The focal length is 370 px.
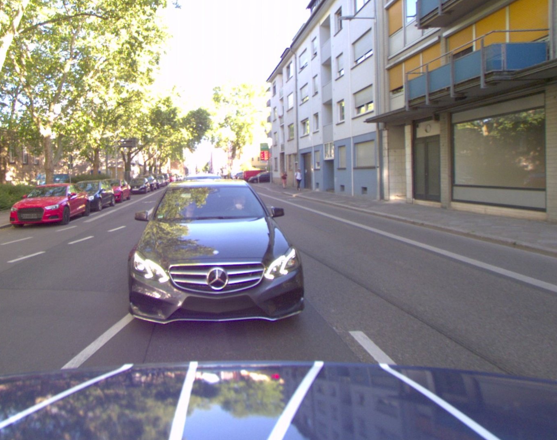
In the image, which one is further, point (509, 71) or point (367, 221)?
point (367, 221)

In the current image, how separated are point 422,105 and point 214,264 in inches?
459

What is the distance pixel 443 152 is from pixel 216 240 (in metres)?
12.5

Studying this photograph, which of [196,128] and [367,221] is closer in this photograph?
[367,221]

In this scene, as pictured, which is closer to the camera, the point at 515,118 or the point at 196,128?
the point at 515,118

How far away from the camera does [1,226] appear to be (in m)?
11.2

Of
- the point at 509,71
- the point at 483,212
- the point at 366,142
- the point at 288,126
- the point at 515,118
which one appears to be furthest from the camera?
the point at 288,126

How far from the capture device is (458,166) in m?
14.4

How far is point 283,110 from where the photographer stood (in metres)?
39.9

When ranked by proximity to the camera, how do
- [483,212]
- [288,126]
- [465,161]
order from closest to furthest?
[483,212]
[465,161]
[288,126]

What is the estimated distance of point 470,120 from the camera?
43.8ft

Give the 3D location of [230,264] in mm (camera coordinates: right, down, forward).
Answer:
(-500, 425, 3634)

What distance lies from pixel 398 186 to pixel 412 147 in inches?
96.4

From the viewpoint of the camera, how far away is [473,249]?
9223 millimetres

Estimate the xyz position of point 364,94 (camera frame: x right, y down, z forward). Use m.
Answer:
(4.26, -6.63, 20.40)

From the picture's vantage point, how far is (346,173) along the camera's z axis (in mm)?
23319

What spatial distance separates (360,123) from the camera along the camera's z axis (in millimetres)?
20862

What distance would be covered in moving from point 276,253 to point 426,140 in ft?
43.2

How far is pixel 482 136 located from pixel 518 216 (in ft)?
12.2

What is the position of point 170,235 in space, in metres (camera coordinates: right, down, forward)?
(-1.37, 0.20, 4.50)

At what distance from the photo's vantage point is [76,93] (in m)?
26.3

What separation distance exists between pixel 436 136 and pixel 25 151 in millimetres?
49989

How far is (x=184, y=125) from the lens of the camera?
47.4 meters
